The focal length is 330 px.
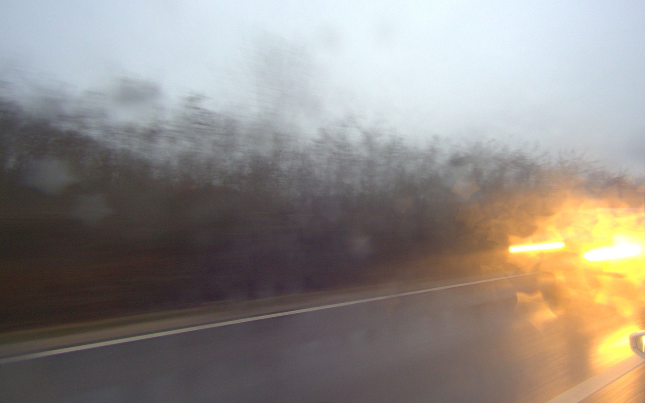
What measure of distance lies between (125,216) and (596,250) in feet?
35.2

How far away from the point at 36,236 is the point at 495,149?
33.5 metres

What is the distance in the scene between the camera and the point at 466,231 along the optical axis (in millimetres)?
14434

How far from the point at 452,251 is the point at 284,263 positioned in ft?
25.3

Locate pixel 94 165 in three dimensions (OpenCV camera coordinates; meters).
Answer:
(-12.62, -2.01, 18.14)

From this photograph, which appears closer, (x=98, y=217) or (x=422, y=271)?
(x=98, y=217)

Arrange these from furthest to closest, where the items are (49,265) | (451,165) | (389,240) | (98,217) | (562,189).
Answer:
(451,165), (562,189), (389,240), (98,217), (49,265)

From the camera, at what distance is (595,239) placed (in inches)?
277

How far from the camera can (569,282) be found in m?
7.26

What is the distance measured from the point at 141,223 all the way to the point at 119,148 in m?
10.6

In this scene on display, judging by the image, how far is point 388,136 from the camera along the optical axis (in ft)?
83.2

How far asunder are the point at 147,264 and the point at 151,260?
144 mm

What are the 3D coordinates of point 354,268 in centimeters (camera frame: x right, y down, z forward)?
(98, 207, 1097)

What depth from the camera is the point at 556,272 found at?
293 inches

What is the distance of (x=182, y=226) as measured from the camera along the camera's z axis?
8653mm

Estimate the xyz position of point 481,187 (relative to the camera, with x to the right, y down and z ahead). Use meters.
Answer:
(7.83, -0.79, 16.56)

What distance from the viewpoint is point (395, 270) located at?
11.8 meters

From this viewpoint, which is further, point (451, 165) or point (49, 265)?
point (451, 165)

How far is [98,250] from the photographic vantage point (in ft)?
24.9

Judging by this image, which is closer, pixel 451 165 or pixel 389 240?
pixel 389 240

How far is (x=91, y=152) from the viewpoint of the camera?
18.0 m

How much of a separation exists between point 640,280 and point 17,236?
12.7m

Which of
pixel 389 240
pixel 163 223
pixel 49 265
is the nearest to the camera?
pixel 49 265
